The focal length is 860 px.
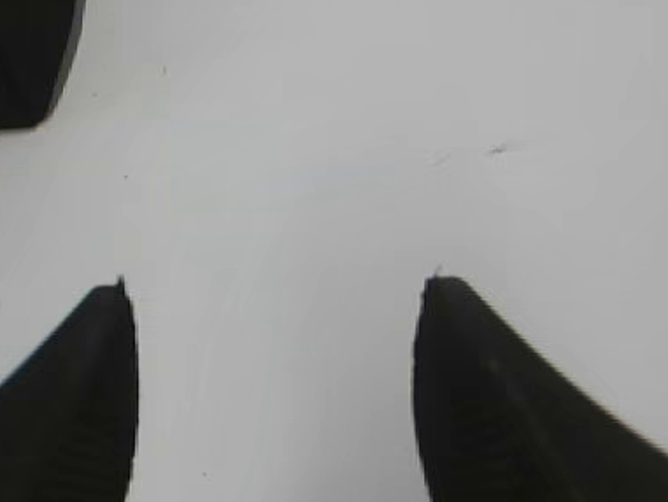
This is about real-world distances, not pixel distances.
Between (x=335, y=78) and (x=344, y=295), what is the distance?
117 mm

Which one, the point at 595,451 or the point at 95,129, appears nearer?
the point at 595,451

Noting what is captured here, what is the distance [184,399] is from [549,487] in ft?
0.907

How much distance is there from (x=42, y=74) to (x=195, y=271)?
125 mm

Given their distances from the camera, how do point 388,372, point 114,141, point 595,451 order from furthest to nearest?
point 114,141, point 388,372, point 595,451

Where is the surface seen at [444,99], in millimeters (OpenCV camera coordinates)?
(53, -72, 407)

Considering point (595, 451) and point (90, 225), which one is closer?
point (595, 451)

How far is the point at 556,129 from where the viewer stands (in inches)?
15.67

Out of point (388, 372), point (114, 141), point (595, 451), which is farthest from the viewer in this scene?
point (114, 141)

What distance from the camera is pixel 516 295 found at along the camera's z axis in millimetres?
359

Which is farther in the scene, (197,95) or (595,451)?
(197,95)

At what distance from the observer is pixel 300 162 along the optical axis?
15.39 inches

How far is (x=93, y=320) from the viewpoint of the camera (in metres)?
0.104

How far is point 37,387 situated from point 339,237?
285 mm

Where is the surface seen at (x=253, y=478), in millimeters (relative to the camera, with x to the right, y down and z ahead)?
(-30, 83, 325)

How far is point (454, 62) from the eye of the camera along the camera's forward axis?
0.418 meters

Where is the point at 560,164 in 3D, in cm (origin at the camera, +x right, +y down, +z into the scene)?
(10.1, -3.9, 38.9)

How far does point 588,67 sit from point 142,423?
26.1 cm

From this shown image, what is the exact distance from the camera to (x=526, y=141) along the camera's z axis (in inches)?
15.56

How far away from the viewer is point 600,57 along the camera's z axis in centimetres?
41.8

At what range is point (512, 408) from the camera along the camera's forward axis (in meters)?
0.089

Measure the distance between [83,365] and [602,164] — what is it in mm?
333

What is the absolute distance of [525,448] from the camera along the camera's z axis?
0.082m
